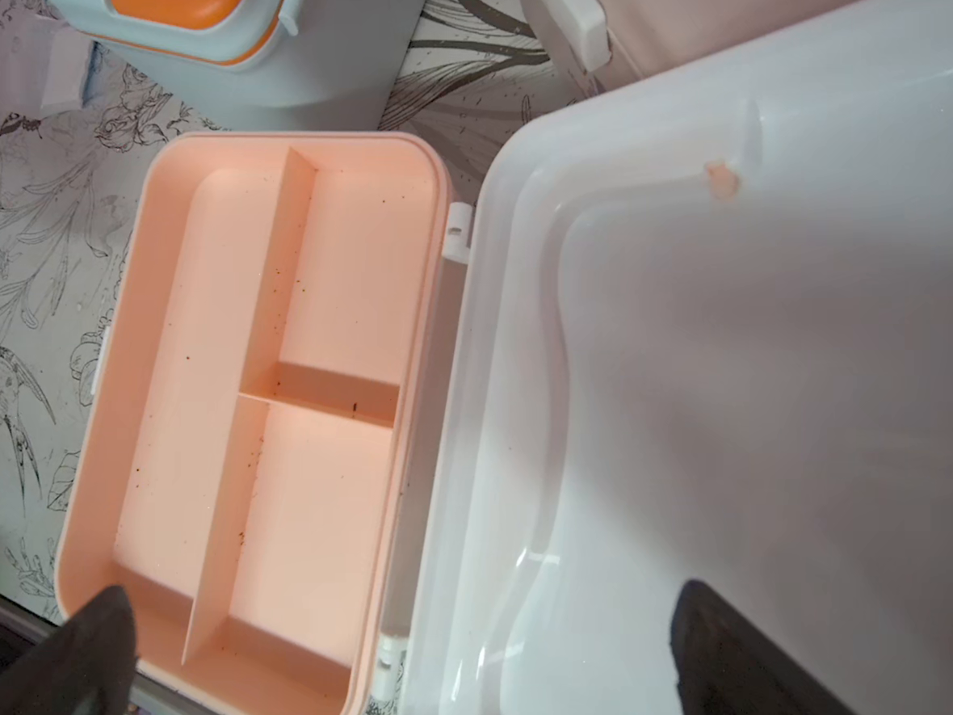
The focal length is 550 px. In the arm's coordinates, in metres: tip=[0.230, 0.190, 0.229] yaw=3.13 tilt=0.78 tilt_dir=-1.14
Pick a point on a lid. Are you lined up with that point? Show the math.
Lid: pixel (782, 225)
Spot straight below the gripper: (516, 535)
Gap right in the image: about 0.081 m
Gap up in the image: about 0.082 m
Image right, in the arm's axes = (cos(yaw), sin(yaw)) = (cos(3.13), sin(3.13)) = (-1.000, 0.012)
Image up, in the arm's axes = (-sin(yaw), cos(yaw)) = (-0.012, -1.000)
Move = gap right * image right + gap up * image up = 0.081 * (-1.000, 0.012) + 0.082 * (-0.012, -1.000) = (-0.082, -0.081) m
Target = tip + move = (0.230, 0.190) + (-0.082, -0.081) = (0.148, 0.109) m
Distance to move = sqrt((-0.082)^2 + (-0.081)^2) = 0.115 m
Lined up (within 0.02 m)? 0.115 >= 0.02, so no
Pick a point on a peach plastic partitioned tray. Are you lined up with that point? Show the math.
Peach plastic partitioned tray: pixel (233, 507)
Spot straight below the gripper: (516, 535)
Gap right in the image: about -0.120 m
Gap up in the image: about 0.003 m
Image right, in the arm's axes = (cos(yaw), sin(yaw)) = (cos(3.13), sin(3.13)) = (-1.000, 0.012)
Image up, in the arm's axes = (-sin(yaw), cos(yaw)) = (-0.012, -1.000)
Move = gap right * image right + gap up * image up = -0.120 * (-1.000, 0.012) + 0.003 * (-0.012, -1.000) = (0.120, -0.004) m
Target = tip + move = (0.230, 0.190) + (0.120, -0.004) = (0.350, 0.186) m
Distance to move = sqrt(0.120^2 + (-0.004)^2) = 0.120 m
Lined up (within 0.02 m)? 0.120 >= 0.02, so no
